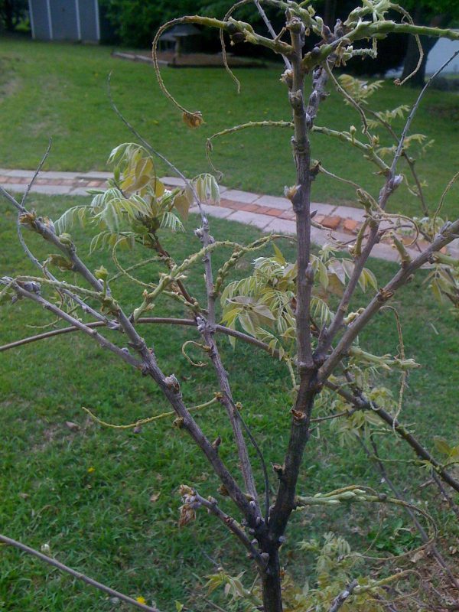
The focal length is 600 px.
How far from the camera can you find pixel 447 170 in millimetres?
8422

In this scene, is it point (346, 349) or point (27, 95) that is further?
point (27, 95)

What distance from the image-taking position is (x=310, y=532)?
9.34 feet

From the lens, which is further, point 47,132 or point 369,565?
point 47,132

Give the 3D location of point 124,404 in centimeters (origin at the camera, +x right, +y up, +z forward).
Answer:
(-63, -59, 358)

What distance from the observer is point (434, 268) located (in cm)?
161

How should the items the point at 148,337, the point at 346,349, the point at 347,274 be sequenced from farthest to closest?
the point at 148,337
the point at 347,274
the point at 346,349

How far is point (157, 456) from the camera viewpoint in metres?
3.22

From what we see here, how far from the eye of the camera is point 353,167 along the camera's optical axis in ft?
27.1

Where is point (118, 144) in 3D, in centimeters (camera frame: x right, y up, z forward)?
(-168, 245, 901)

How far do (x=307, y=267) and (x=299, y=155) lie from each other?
21cm

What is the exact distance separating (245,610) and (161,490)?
81 centimetres

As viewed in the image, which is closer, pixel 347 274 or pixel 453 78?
pixel 347 274

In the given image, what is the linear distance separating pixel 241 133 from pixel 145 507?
316 inches

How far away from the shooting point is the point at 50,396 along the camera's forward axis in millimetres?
3633

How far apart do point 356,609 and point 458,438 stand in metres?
2.00

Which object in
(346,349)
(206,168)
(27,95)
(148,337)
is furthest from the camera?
(27,95)

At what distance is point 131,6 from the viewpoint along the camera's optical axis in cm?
1973

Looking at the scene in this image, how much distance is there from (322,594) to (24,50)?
19.5 meters

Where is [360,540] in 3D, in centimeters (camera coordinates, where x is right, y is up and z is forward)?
(62, -111, 282)

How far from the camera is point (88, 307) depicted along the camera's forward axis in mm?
1272

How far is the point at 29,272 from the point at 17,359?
1213 mm

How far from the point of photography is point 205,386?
381cm
